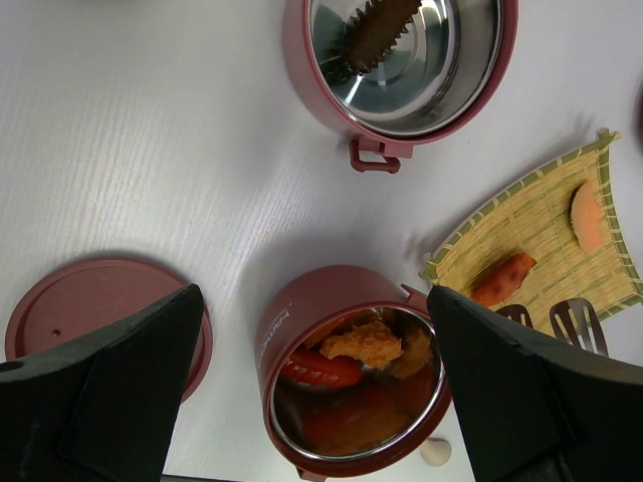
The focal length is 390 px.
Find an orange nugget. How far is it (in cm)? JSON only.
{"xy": [507, 276], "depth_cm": 36.6}
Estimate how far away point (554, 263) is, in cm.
40.5
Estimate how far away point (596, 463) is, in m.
0.065
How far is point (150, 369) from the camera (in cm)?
10.3
